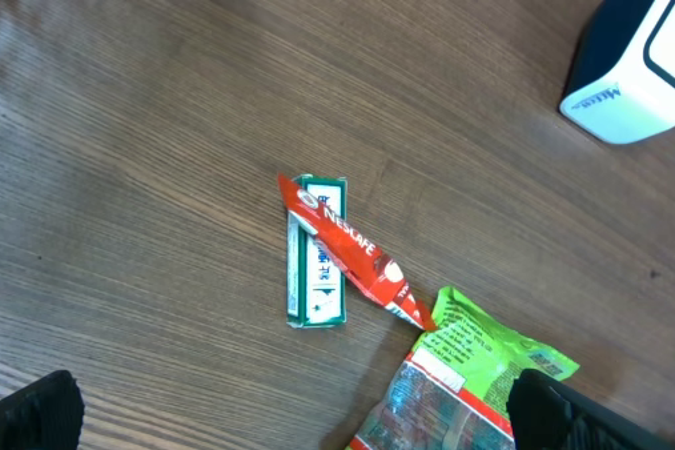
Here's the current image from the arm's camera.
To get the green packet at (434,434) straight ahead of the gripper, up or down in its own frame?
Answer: down
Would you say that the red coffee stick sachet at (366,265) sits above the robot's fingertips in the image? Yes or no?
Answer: yes
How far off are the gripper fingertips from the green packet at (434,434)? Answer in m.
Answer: 0.264 m
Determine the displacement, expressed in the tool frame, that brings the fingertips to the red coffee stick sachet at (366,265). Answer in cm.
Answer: right: 4.5 cm, down: 6.7 cm, forward: 17.7 cm
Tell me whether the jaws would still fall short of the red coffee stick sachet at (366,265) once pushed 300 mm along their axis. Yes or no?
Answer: no
